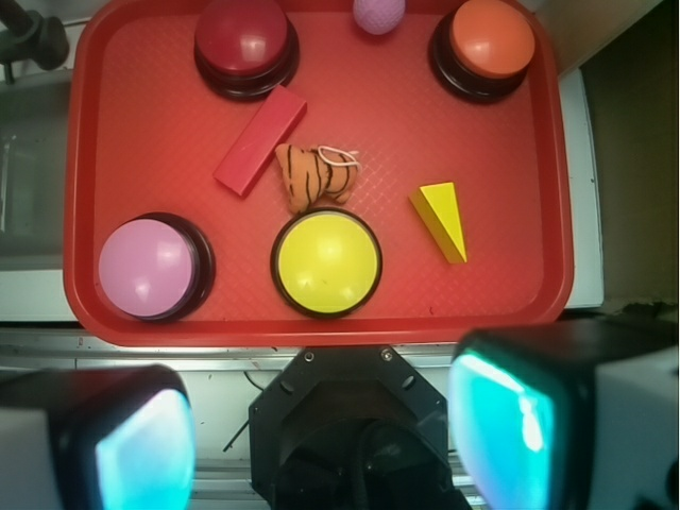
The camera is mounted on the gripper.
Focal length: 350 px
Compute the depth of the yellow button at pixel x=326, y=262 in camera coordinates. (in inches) 9.7 inches
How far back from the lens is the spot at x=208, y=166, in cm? 28.3 centimeters
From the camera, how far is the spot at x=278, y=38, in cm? 26.1 centimeters
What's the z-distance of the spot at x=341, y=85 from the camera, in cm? 29.0 centimeters
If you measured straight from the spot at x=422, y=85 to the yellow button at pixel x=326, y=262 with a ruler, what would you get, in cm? 17.7 centimeters
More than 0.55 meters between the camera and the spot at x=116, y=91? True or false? false
